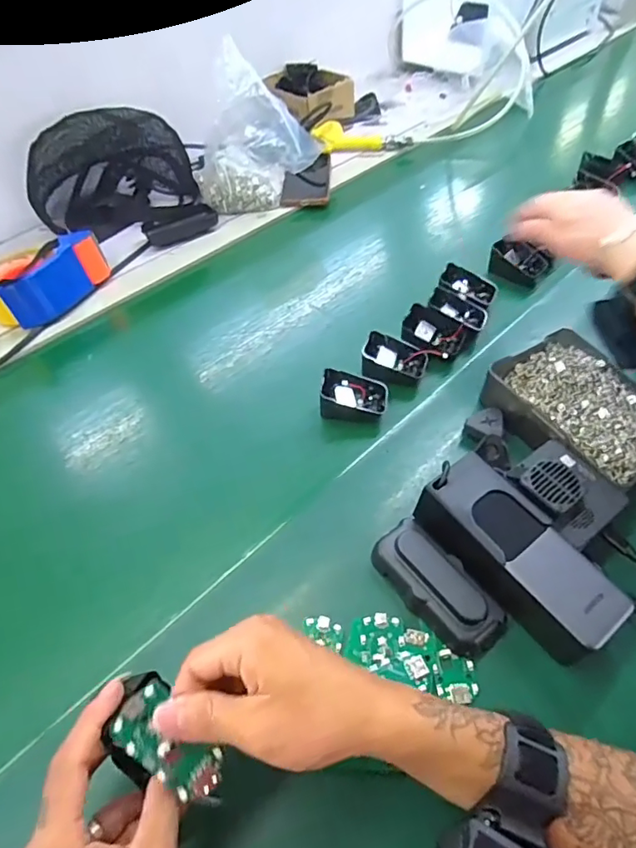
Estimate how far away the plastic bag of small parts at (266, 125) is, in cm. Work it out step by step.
Edges: (229, 35), (229, 214)
True span across the view ≈ 25.8 cm
Span in pixels = 214 - 35 = 179 px
Focal length ≈ 510 px
Distance = focal length · true span / span in pixels = 510 · 25.8 / 179 = 73.5 cm
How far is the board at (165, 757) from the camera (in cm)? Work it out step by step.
Edges: (123, 680), (219, 802)
True span across the view ≈ 8.4 cm
Span in pixels = √((219 - 123)² + (802 - 680)²) = 155 px
Distance = focal length · true span / span in pixels = 510 · 8.4 / 155 = 27.6 cm
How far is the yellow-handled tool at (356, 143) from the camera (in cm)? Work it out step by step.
Edges: (313, 137), (411, 137)
True span across the view ≈ 17.7 cm
Span in pixels = 411 - 313 = 98 px
Distance = focal length · true span / span in pixels = 510 · 17.7 / 98 = 92.1 cm
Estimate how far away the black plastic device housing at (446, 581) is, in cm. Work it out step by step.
Edges: (383, 536), (493, 646)
True span across the view ≈ 12.1 cm
Span in pixels = √((493 - 383)² + (646 - 536)²) = 156 px
Distance = focal length · true span / span in pixels = 510 · 12.1 / 156 = 39.6 cm
